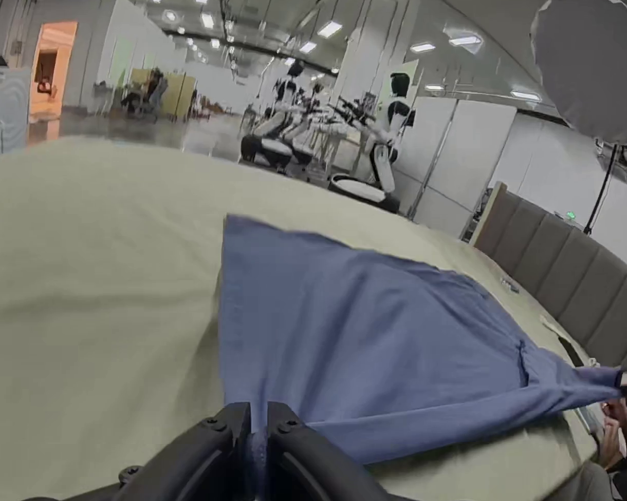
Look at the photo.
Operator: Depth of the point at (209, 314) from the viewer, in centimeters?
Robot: 26.9
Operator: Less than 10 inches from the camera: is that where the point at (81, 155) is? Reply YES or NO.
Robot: NO.
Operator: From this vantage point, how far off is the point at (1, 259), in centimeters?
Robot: 19.9
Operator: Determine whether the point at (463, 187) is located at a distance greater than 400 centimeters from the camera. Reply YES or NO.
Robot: NO.
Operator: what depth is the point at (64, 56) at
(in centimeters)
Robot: 416.7
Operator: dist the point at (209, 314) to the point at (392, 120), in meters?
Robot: 2.703
